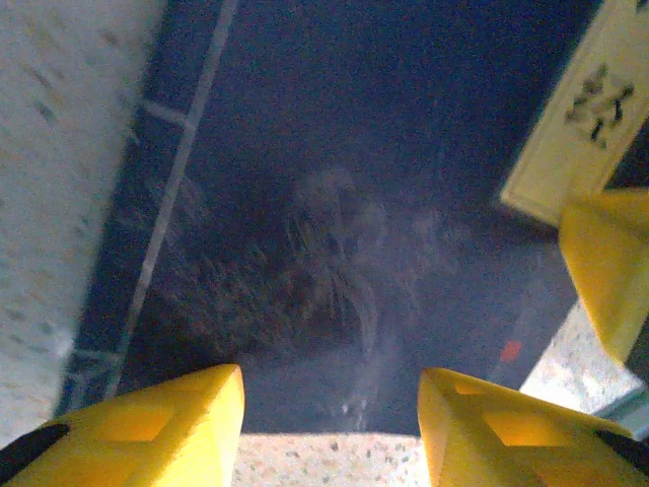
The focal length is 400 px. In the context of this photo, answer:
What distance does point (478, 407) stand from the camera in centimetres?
6.9

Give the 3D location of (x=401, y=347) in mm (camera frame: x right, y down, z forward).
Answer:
(22, 30, 112)

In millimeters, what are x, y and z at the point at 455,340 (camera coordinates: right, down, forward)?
(39, 29, 118)

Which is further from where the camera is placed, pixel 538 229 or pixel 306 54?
pixel 538 229

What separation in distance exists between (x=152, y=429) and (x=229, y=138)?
5.7cm

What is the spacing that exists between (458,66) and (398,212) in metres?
0.04

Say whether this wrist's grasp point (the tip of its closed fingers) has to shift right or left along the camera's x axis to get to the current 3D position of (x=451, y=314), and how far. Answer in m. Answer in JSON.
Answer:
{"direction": "right", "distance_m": 0.035}

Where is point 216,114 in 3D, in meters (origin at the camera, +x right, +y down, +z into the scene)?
(-0.022, -0.026, 0.078)

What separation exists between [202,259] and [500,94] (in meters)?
0.08

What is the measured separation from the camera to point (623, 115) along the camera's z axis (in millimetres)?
103

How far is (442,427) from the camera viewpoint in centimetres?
7.5

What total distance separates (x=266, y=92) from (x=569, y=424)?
0.08 meters

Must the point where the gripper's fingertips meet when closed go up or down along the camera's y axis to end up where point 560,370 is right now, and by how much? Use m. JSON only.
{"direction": "down", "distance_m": 0.021}

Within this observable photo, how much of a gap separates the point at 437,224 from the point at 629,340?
0.05 m

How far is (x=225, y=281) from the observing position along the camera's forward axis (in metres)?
0.09

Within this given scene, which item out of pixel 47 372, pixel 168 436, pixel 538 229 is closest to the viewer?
pixel 168 436

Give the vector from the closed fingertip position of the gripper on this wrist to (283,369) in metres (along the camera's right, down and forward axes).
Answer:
(-0.012, -0.002, 0.009)

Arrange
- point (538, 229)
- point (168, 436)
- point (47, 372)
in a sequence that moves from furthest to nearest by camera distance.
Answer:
1. point (538, 229)
2. point (47, 372)
3. point (168, 436)

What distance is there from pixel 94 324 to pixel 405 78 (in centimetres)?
8.7

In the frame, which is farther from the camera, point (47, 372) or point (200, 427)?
point (47, 372)

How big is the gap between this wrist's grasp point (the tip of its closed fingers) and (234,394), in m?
0.02

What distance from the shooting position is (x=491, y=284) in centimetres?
11.3

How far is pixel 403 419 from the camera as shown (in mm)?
129

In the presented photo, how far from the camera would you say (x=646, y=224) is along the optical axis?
0.08m

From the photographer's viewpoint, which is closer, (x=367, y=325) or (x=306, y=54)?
(x=306, y=54)

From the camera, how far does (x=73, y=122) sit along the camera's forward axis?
2.81 inches

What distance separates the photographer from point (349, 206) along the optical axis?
91 millimetres
